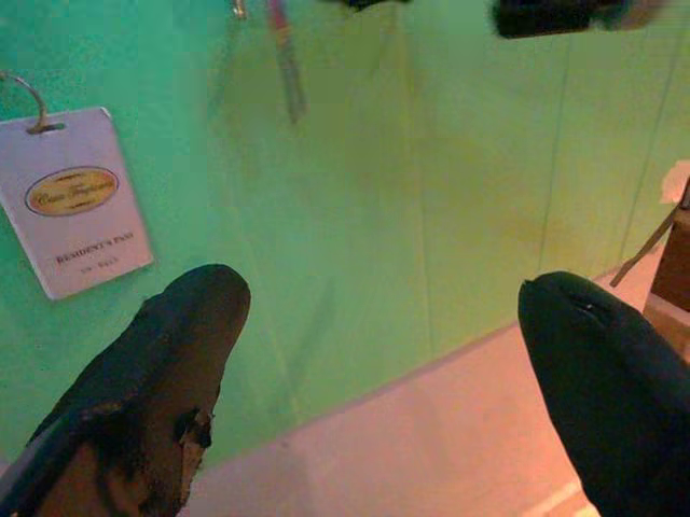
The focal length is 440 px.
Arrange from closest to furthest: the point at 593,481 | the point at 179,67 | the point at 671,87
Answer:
1. the point at 593,481
2. the point at 179,67
3. the point at 671,87

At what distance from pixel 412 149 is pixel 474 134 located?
52mm

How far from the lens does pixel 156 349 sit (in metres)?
0.06

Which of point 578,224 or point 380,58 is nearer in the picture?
point 380,58

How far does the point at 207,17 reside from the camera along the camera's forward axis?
204 millimetres

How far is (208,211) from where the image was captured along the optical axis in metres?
0.25

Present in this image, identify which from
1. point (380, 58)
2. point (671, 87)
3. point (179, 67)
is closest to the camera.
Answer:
point (179, 67)

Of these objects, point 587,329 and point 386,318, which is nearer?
point 587,329

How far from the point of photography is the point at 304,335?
0.33 m

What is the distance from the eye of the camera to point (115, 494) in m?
0.06

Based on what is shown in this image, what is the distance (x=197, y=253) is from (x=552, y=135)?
0.915 feet

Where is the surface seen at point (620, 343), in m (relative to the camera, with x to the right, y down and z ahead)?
(0.042, 0.013, 0.067)

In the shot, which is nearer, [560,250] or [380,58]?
[380,58]

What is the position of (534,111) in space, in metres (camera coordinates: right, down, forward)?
(0.137, -0.108, 0.323)

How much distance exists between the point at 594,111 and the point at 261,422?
1.203 feet

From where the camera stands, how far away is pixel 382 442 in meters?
0.44

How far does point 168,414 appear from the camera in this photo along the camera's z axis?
6.3 centimetres

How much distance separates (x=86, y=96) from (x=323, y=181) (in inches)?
5.10

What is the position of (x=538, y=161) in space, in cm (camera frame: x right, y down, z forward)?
(15.2, -7.8, 35.0)

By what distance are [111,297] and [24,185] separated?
7.2cm

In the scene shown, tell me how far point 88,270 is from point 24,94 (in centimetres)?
8.9

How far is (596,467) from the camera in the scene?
0.231ft

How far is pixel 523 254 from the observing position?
1.302 feet
